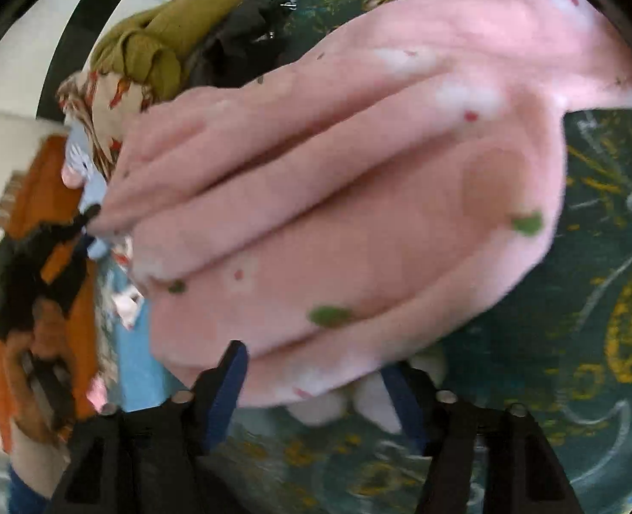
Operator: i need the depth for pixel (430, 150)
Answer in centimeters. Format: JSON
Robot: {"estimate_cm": 9.5}
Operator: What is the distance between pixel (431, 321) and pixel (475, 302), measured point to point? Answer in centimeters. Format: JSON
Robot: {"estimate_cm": 1.7}
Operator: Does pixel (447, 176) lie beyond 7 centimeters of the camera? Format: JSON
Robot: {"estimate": true}
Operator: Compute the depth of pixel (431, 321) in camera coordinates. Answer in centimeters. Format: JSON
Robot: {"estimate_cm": 8.4}
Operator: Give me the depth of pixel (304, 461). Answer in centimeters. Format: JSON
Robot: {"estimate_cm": 13.2}
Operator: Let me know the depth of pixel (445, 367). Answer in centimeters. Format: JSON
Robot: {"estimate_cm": 10.0}
